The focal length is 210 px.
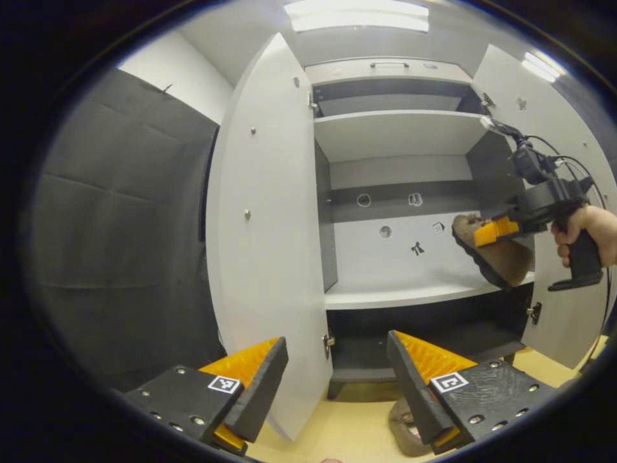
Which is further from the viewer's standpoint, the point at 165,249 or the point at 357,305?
the point at 165,249

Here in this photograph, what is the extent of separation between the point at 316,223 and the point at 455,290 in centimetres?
30.0

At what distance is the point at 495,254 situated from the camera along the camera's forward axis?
22.7 cm

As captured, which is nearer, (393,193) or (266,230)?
(266,230)

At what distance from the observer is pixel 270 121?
22.0cm

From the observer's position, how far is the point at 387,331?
510 millimetres

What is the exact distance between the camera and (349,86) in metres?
0.448

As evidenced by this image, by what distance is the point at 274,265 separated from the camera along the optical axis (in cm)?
20.7

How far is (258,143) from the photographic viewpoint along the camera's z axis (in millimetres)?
195

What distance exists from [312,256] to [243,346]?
20.8 cm

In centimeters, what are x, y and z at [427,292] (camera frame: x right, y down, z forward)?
(22.1, 13.3, 32.5)

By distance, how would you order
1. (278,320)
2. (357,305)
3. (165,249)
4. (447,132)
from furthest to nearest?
(165,249) → (447,132) → (357,305) → (278,320)

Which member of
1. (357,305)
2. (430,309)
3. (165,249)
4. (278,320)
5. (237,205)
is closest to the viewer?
(237,205)

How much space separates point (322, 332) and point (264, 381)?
0.252m

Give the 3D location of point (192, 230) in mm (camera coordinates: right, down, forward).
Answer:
(-603, -8, 946)

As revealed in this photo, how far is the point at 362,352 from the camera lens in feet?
1.341

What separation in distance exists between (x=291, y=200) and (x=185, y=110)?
1.297 meters

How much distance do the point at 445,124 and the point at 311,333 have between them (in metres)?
0.623

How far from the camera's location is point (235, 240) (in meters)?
0.153

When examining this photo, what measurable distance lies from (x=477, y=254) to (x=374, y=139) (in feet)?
1.462

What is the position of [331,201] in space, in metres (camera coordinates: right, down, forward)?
(0.077, -0.113, 0.675)

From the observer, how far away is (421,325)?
500 millimetres

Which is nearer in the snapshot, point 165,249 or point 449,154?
point 449,154
